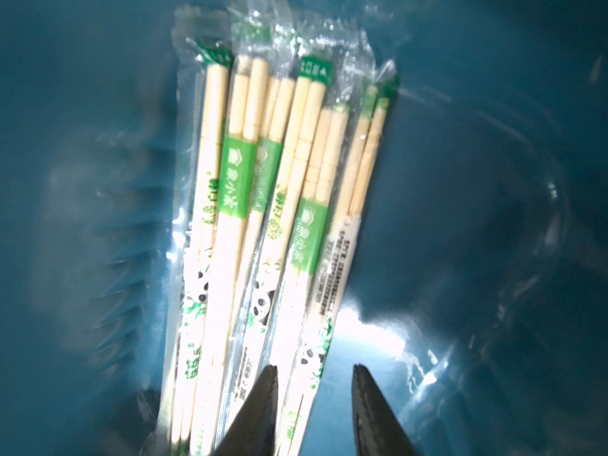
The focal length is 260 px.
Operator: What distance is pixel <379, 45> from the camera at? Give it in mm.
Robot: About 84 millimetres
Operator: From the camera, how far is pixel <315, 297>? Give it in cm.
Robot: About 10.7 centimetres
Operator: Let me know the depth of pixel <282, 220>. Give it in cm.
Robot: About 9.8 centimetres
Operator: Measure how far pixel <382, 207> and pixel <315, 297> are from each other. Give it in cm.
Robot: About 4.4 centimetres
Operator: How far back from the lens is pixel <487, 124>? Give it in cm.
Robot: About 8.2 centimetres
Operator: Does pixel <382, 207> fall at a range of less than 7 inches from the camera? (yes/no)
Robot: Yes
